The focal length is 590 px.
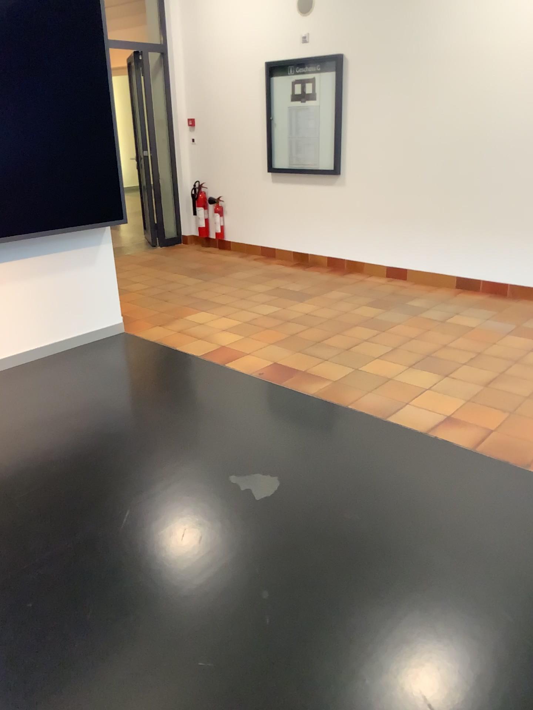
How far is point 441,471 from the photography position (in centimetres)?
270

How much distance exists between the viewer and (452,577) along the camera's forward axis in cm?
207

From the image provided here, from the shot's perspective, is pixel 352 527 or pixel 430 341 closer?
pixel 352 527

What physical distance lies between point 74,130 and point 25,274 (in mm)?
987

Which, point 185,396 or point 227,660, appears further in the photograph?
point 185,396

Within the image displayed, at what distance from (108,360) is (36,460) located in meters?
1.27

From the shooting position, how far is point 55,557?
2207 mm

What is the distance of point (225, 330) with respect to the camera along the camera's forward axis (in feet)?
15.0

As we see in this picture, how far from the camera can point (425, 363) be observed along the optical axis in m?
3.89

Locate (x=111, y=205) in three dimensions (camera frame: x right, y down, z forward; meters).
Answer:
(-1.06, -0.98, 4.05)

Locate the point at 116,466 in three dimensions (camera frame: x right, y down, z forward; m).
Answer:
(-0.71, 0.56, 2.79)

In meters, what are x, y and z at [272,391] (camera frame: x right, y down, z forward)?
(0.04, 0.27, 3.56)

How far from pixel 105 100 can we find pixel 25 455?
2.32 m

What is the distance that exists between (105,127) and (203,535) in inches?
110

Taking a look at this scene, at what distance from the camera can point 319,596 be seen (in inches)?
78.7

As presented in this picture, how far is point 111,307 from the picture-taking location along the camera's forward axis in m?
4.54

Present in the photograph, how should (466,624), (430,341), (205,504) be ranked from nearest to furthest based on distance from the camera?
(466,624)
(205,504)
(430,341)

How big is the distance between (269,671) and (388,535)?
76cm

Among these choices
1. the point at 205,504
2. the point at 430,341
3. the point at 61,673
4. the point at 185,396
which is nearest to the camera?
the point at 61,673

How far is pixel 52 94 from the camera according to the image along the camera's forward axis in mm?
3559

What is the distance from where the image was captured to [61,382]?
3.71 meters

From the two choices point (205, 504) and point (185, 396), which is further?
point (185, 396)

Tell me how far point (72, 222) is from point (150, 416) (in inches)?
57.0
